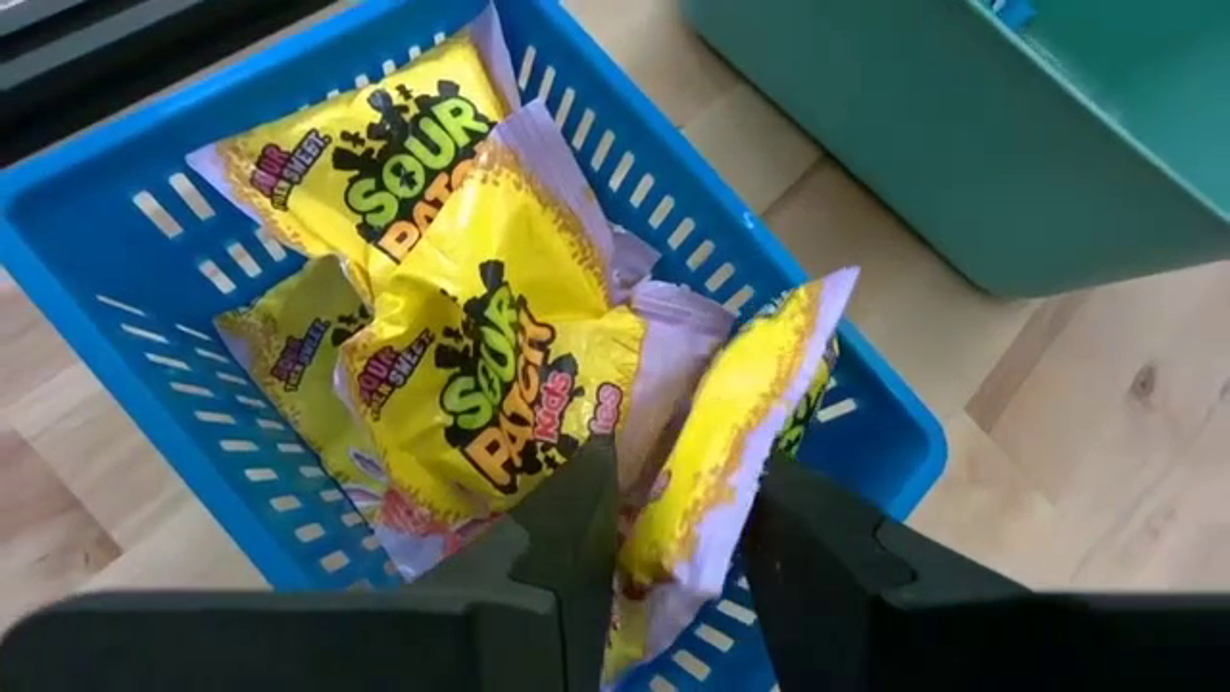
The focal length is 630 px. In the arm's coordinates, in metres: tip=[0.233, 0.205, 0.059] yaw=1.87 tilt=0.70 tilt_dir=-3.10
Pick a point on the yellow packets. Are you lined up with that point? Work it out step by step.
Yellow packets: pixel (483, 346)
Where the gripper would land if lowered straight down: (678, 460)
Gap right in the image ≈ -0.035 m
Gap up in the image ≈ 0.018 m
Image right, in the arm's axes = (cos(yaw), sin(yaw)) = (cos(1.87), sin(1.87)) = (-0.295, 0.956)
Image up, in the arm's axes = (-sin(yaw), cos(yaw)) = (-0.956, -0.295)
Move = gap right * image right + gap up * image up = -0.035 * (-0.295, 0.956) + 0.018 * (-0.956, -0.295) = (-0.007, -0.039) m
Target = tip + move = (0.233, 0.205) + (-0.007, -0.039) = (0.226, 0.166) m
Distance to move = sqrt((-0.007)^2 + (-0.039)^2) = 0.040 m
Lined up (within 0.02 m)? 0.040 >= 0.02, so no
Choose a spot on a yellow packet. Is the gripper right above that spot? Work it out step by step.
Yellow packet: pixel (740, 452)
Where the gripper would land if lowered straight down: (678, 460)
Gap right in the image ≈ 0.003 m
Gap up in the image ≈ -0.002 m
Image right, in the arm's axes = (cos(yaw), sin(yaw)) = (cos(1.87), sin(1.87)) = (-0.295, 0.956)
Image up, in the arm's axes = (-sin(yaw), cos(yaw)) = (-0.956, -0.295)
Move = gap right * image right + gap up * image up = 0.003 * (-0.295, 0.956) + (-0.002) * (-0.956, -0.295) = (0.001, 0.003) m
Target = tip + move = (0.233, 0.205) + (0.001, 0.003) = (0.234, 0.208) m
Distance to move = sqrt(0.001^2 + 0.003^2) = 0.003 m
Lined up (within 0.02 m)? 0.003 < 0.02, so yes
